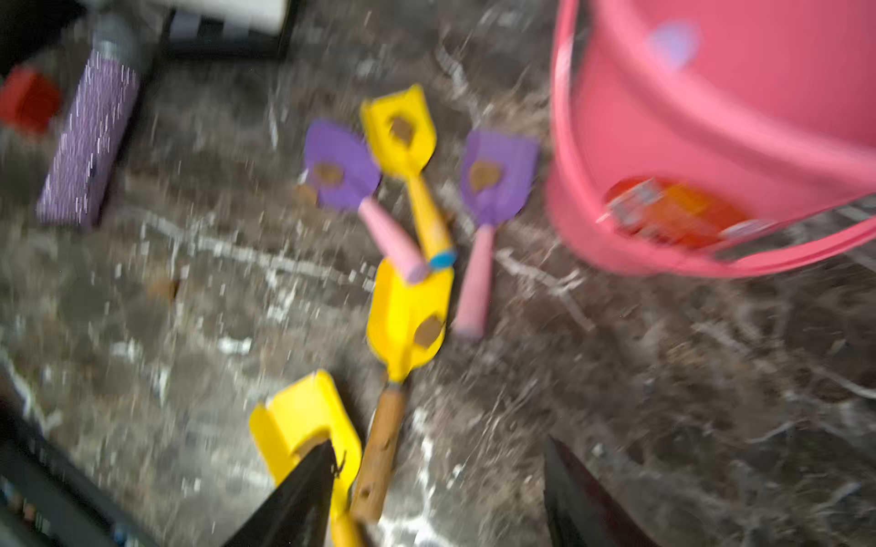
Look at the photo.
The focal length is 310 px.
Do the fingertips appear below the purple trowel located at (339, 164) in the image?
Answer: Yes.
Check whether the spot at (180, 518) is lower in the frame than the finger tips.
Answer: Yes.
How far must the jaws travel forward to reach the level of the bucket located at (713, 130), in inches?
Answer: 3.1 in.
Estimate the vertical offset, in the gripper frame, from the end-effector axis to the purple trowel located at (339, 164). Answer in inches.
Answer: 1.8 in up.
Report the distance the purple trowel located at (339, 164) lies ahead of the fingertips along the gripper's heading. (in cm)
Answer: 28.4 cm.
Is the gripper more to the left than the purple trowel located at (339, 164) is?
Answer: No.
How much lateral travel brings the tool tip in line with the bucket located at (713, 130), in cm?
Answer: 11.4 cm to the right.
